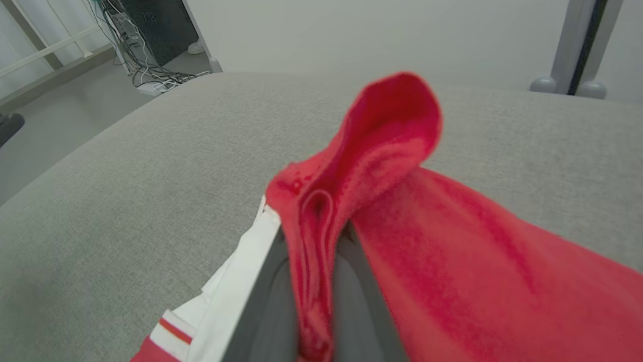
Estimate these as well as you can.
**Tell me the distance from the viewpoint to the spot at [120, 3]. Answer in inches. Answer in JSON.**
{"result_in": 61.1}

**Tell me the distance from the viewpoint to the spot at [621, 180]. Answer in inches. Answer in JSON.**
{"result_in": 7.6}

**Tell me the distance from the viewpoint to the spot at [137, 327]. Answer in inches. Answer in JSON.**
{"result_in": 7.7}

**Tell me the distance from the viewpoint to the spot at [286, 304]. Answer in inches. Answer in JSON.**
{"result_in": 2.6}

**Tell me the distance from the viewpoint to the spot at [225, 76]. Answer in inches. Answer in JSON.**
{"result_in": 21.9}

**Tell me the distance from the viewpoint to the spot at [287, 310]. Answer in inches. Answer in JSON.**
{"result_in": 2.6}

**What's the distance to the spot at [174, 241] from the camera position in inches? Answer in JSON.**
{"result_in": 9.4}

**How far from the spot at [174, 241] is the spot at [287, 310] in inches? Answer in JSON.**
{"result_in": 8.1}

